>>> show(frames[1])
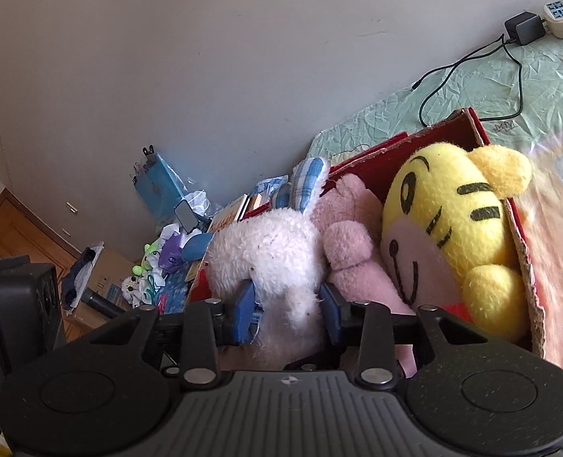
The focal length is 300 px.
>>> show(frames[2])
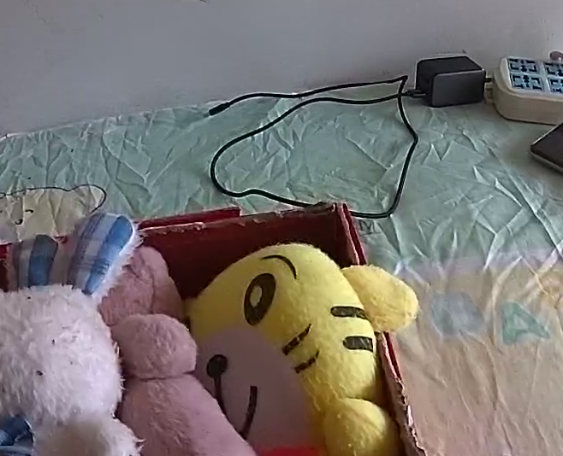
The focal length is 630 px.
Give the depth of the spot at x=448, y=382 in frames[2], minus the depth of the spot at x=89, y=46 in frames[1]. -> -0.223 m
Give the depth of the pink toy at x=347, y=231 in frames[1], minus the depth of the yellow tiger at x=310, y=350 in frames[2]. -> -0.088 m
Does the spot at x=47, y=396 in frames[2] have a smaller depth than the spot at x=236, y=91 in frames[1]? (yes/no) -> yes
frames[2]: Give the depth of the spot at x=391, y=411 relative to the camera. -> about 0.231 m
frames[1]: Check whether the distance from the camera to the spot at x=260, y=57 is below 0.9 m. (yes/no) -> yes
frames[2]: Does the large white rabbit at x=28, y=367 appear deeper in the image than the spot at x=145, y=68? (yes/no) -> no
